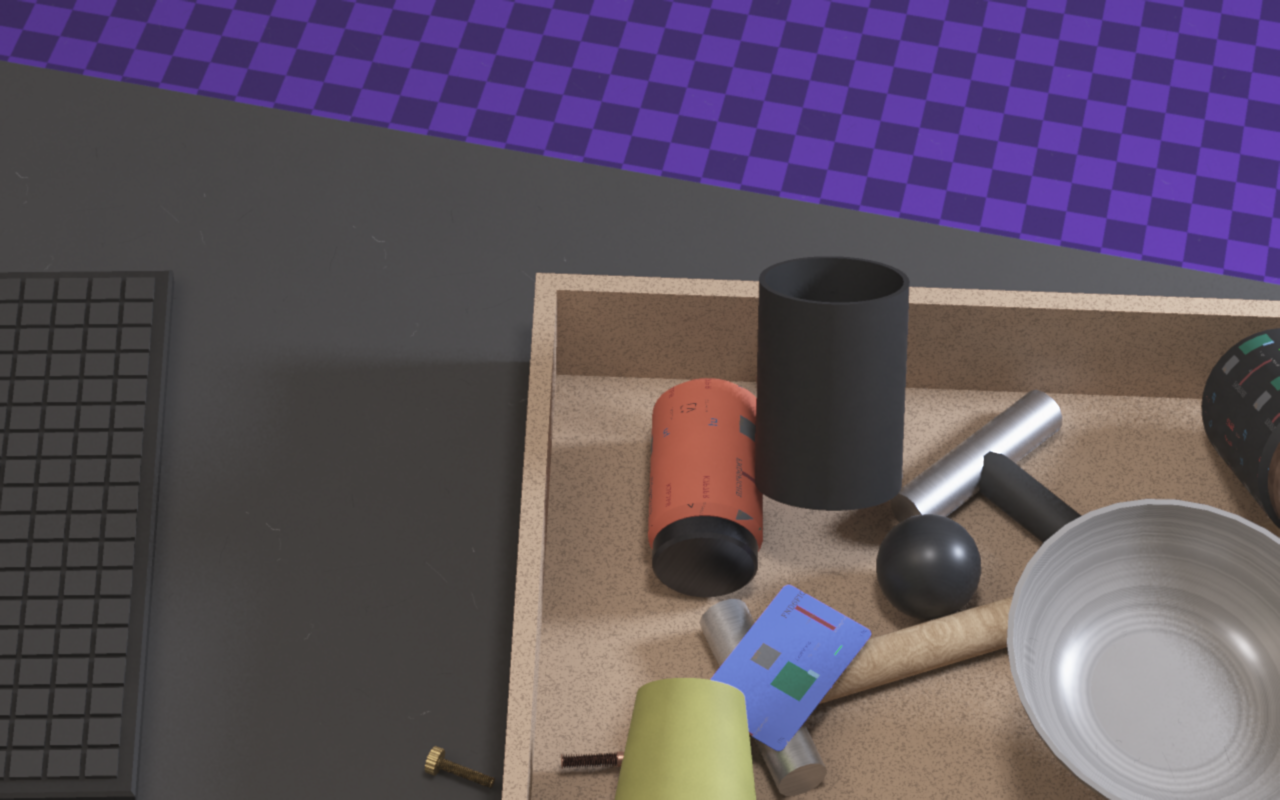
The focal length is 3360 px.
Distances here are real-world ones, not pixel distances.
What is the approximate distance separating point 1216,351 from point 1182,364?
2.1cm

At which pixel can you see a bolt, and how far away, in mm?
[459, 770], 1719 mm

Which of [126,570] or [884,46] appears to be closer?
[126,570]

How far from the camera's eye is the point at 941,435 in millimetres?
1878

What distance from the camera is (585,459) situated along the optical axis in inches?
73.24

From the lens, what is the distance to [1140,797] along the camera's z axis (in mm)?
1653

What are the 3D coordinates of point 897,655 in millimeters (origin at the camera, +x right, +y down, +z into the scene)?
(134, 133, 1751)

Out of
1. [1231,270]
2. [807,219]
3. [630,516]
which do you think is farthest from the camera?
[1231,270]

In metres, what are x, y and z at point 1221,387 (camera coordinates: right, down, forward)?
(0.315, -0.007, 1.819)

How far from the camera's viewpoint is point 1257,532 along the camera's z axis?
1.709 metres

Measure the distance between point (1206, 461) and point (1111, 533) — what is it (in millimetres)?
181

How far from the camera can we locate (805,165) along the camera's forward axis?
114.75 inches

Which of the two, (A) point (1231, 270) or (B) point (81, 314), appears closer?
(B) point (81, 314)

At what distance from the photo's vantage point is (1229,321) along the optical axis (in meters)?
1.848

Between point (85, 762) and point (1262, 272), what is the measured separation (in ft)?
4.676

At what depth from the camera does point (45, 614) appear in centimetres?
176.6

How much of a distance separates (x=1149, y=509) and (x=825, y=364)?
180mm

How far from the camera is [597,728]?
1746mm

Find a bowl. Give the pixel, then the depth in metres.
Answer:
[1154, 652], 1.711 metres
